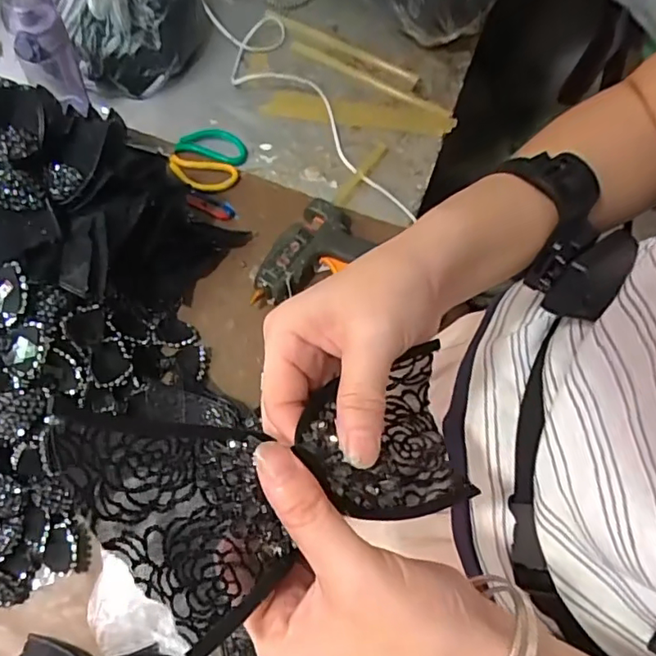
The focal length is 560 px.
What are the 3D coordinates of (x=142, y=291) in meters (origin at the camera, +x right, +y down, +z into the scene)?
(-0.234, -0.044, 0.671)

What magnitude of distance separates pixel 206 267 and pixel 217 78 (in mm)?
375

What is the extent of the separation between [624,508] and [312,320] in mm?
178

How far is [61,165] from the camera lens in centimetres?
58.9

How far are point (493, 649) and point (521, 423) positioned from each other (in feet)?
0.654

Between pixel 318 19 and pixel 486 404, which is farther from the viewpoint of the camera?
pixel 318 19

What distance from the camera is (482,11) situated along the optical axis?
87.2 centimetres

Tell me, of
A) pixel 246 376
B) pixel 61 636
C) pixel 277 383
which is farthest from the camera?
pixel 246 376

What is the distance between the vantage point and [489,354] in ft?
1.419

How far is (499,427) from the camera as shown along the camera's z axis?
39.6 centimetres

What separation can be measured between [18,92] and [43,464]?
1.298ft

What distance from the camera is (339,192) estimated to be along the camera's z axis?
2.680 feet

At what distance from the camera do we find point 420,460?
296mm

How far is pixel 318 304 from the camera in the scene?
272 millimetres

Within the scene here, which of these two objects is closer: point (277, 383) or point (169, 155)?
point (277, 383)

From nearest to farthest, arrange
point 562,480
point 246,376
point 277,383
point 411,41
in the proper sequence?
point 277,383
point 562,480
point 246,376
point 411,41

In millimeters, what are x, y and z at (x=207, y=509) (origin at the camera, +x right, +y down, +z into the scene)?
(-50, 75, 217)

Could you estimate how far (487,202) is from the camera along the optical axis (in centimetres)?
33.1

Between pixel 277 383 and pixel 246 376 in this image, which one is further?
pixel 246 376

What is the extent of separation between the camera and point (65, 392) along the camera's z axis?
560 mm

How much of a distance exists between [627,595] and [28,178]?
623 mm

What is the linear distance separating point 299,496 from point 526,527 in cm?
20.4

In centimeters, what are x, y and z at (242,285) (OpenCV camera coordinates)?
(-11.8, -5.4, 73.6)
